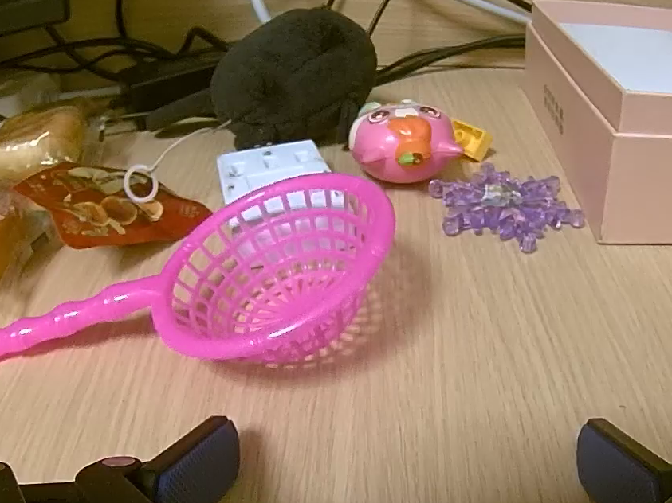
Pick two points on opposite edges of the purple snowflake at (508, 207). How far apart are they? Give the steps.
Real size ≈ 7.1 cm
Edges: (429, 191), (583, 224)
Apparent size = √((583 - 429)² + (224 - 191)²) = 157 px
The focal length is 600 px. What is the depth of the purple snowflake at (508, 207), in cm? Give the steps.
Depth = focal length · real size / apparent size = 600 · 7.1 / 157 = 27.1 cm
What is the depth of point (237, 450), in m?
0.148
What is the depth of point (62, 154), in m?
0.260
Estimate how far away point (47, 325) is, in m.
0.181
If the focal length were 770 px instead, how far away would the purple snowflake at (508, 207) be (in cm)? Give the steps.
Depth = focal length · real size / apparent size = 770 · 7.1 / 157 = 34.8 cm
